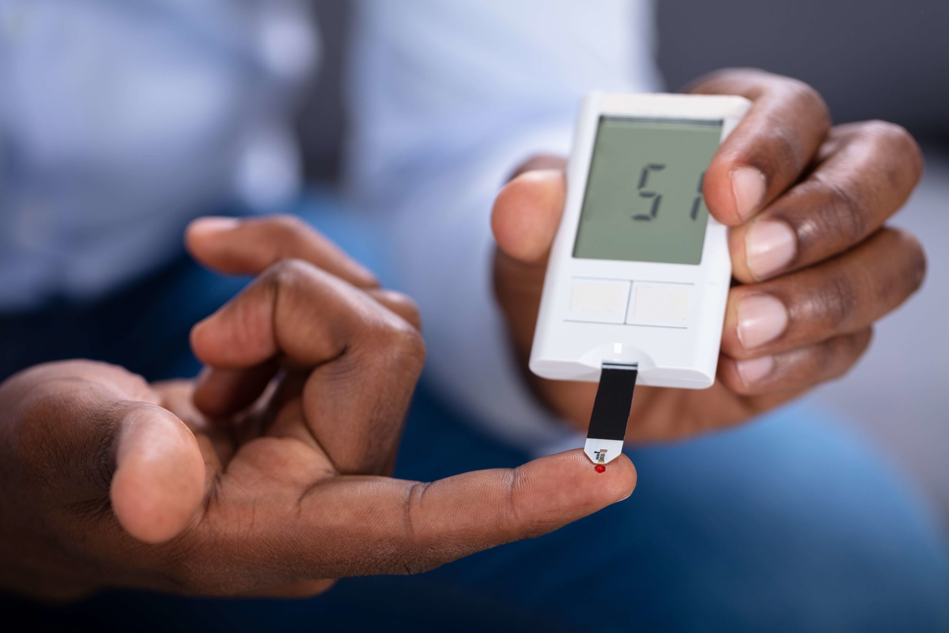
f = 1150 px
To pick up the white plastic device @ [638, 244], how wide is it across? (in mm)
Answer: About 51 mm.
Is the width of the lcd display screen @ [647, 191] above 22 mm?
Answer: Yes.
Quick check: width of the test strip @ [610, 413]? (in mm)
Answer: About 9 mm.
Range to the test strip @ [610, 413]? (in mm)
Answer: About 300 mm.
So how far is the lcd display screen @ [647, 191] from the test strip @ [610, 413]? (in mm)
Answer: About 84 mm.
The length of the white plastic device @ [638, 244] is what? (in mm)
Answer: About 80 mm.
